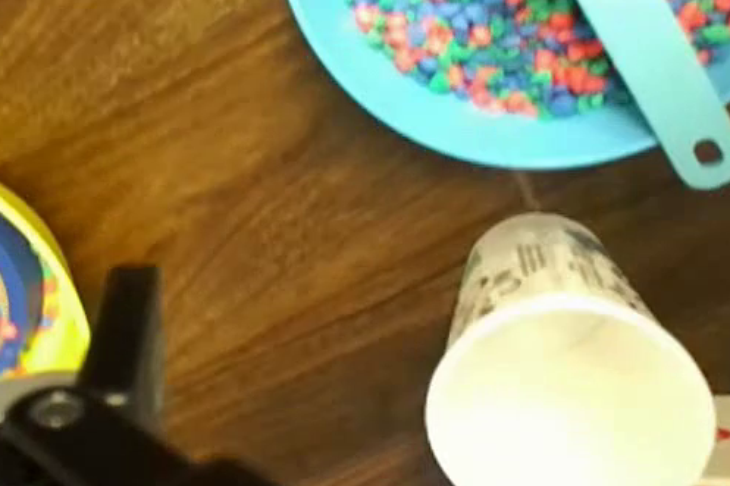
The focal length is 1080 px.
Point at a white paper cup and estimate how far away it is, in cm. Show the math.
Position in the image: (567, 392)
Edge pixels: (446, 476), (649, 313)
Size in the image = sqrt((649 - 446)^2 + (476 - 313)^2) = 260 px
Physical size: about 8.4 cm
Distance = focal length * physical size / size in the image = 1080 * 8.4 / 260 = 34.9 cm
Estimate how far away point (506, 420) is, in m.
0.352
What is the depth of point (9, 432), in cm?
11.2
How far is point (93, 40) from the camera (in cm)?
44.3
